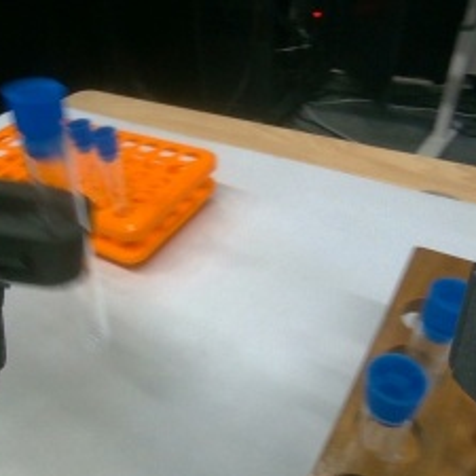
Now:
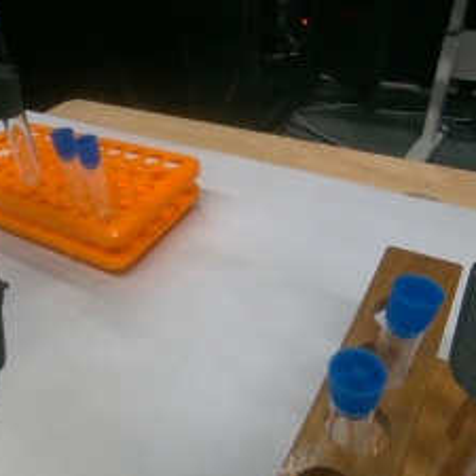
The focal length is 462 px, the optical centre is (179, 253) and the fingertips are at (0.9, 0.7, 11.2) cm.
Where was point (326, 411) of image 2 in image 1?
[357, 417]
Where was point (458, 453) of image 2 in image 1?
out of view
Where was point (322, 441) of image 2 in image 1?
[353, 447]
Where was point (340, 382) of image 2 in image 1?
[378, 389]
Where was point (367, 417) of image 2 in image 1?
[403, 425]
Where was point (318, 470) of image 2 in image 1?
out of view
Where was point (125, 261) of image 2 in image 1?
[140, 255]
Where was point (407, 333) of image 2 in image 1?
[443, 338]
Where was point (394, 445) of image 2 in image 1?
[427, 453]
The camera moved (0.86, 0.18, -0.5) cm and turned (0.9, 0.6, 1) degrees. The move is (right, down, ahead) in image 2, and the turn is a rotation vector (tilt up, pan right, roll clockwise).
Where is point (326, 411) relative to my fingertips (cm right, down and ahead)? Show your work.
In image 1: (357, 417)
Lens distortion: small
Corrected for the turn = (357, 417) rotated by (-0.9, -0.6, -1) degrees = (355, 421)
Shift in x = 355 - 326 = 29 px
Pixels from centre = 355 - 179 = 176 px
Depth = (focal length * move right - pixels from centre * move ahead) / shift = (462 * 0.86 - 176 * (-0.5)) / 29 = (397.32 - (-88)) / 29 = 485.32 / 29 = 16.7 cm
Right of the camera = (x - centre x) * depth / focal length = (326 - 179) * 16.7 / 462 = 5.3 cm
Down from the camera = (y - centre y) * depth / focal length = (411 - 253) * 16.7 / 462 = 5.7 cm
Offset = (right, down, depth) - fingertips = (5.3, 5.7, 16.7) - (0.9, 0.7, 11.2) = (4.4, 5.0, 5.5) cm
Between the fingers? no
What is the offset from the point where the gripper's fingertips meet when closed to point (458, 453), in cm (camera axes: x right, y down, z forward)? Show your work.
In image 1: out of view, so can't triangulate
Estimated depth ~ 18.5 cm
Right of the camera ~ 11.3 cm
Down from the camera ~ 8.1 cm
Offset = (right, down, depth) - fingertips = (11.3, 8.1, 18.5) - (0.9, 0.7, 11.2) = (10.4, 7.4, 7.3) cm
Between the fingers? no
